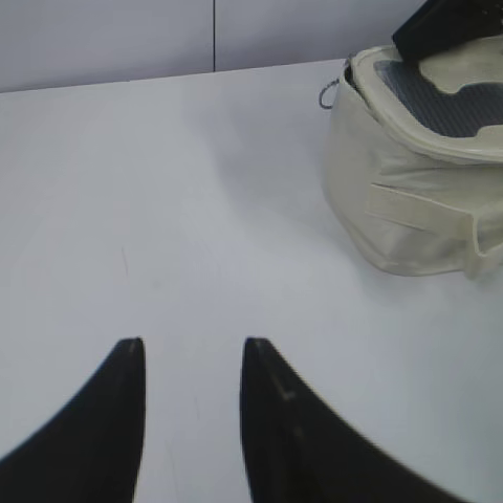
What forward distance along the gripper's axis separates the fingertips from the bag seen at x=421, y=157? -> 26.2 centimeters.
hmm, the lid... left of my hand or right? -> Right.
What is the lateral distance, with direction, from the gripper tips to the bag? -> Right 16.5 centimeters.
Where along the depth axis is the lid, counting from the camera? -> 39.0 centimeters.
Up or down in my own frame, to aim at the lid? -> Up.
